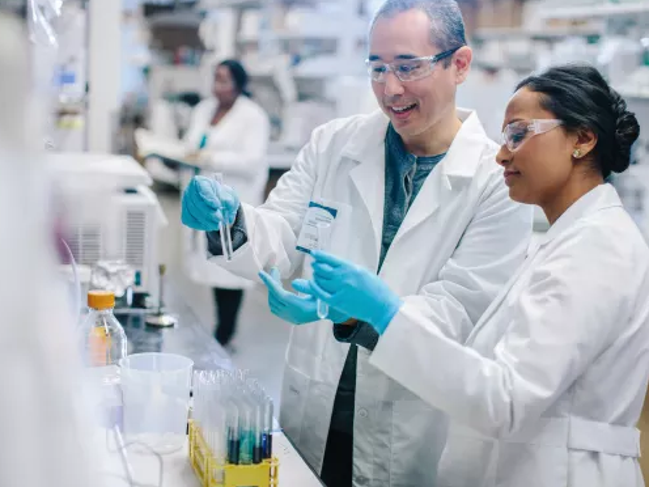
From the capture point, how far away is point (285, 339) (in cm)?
579

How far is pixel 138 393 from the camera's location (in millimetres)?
1558

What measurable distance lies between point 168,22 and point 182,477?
43.3 ft

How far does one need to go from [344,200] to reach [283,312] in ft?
1.49

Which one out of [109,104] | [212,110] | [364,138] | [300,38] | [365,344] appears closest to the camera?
[365,344]

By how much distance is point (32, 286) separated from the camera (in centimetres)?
75

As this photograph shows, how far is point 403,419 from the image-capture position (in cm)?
197

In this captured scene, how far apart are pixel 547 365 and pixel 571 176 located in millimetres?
428

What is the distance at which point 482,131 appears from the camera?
6.96ft

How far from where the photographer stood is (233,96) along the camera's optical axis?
5.81m

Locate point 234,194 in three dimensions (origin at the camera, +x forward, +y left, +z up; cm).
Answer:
(202, 21, 12)

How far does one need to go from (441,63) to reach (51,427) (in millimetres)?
1434

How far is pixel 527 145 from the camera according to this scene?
1.64m

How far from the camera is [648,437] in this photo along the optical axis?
3332mm

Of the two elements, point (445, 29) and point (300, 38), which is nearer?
point (445, 29)

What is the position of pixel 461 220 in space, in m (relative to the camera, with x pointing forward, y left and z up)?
(1.99, -0.32, 0.05)

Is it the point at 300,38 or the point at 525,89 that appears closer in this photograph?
the point at 525,89

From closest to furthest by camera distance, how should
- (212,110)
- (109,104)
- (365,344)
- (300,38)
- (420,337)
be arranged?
(420,337) < (365,344) < (109,104) < (212,110) < (300,38)

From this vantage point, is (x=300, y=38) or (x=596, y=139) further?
(x=300, y=38)

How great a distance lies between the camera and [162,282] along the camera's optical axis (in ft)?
10.4

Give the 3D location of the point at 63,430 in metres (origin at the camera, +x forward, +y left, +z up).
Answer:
(0.76, 0.23, -0.17)

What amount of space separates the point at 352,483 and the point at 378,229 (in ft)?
2.01

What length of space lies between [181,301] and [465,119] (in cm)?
138
